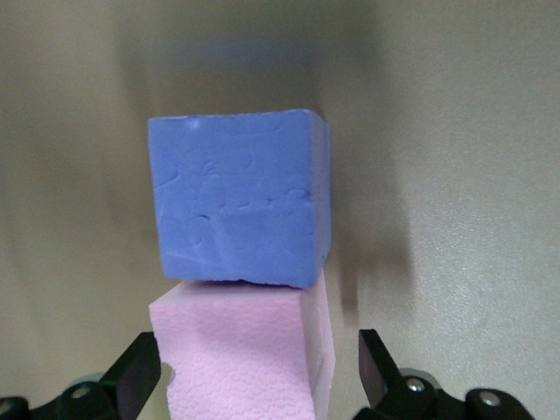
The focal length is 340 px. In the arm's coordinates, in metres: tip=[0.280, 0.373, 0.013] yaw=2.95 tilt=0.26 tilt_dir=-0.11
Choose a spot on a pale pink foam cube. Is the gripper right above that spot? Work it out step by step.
Pale pink foam cube: pixel (241, 355)
Going straight down, the gripper lands at: (259, 334)
Gap right in the image ≈ 0.006 m (as if seen from straight overhead; perspective puts the point's pixel left of the landing spot)
Gap up in the image ≈ 0.012 m (as if seen from straight overhead; perspective puts the point's pixel below the landing spot)
Image right, in the arm's axes = (cos(yaw), sin(yaw)) = (cos(2.95), sin(2.95)) = (-0.982, 0.190)
Image up, in the arm's axes = (-sin(yaw), cos(yaw)) = (-0.190, -0.982)
Move = gap right × image right + gap up × image up = 0.006 × (-0.982, 0.190) + 0.012 × (-0.190, -0.982) = (-0.008, -0.011) m
New position = tip + move = (0.280, 0.373) + (-0.008, -0.011) = (0.272, 0.362) m
Distance to move = √((-0.008)² + (-0.011)²) = 0.014 m
Lined up (within 0.02 m)? 0.014 < 0.02, so yes
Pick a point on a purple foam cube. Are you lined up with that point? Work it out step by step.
Purple foam cube: pixel (236, 206)
Going straight down, the gripper lands at: (259, 334)
Gap right in the image ≈ 0.005 m (as if seen from straight overhead; perspective puts the point's pixel left of the landing spot)
Gap up in the image ≈ 0.068 m
Image right, in the arm's axes = (cos(yaw), sin(yaw)) = (cos(2.95), sin(2.95)) = (-0.982, 0.190)
Image up, in the arm's axes = (-sin(yaw), cos(yaw)) = (-0.190, -0.982)
Move = gap right × image right + gap up × image up = 0.005 × (-0.982, 0.190) + 0.068 × (-0.190, -0.982) = (-0.018, -0.066) m
New position = tip + move = (0.280, 0.373) + (-0.018, -0.066) = (0.262, 0.307) m
Distance to move = √((-0.018)² + (-0.066)²) = 0.068 m
Lined up (within 0.02 m)? 0.068 ≥ 0.02, so no
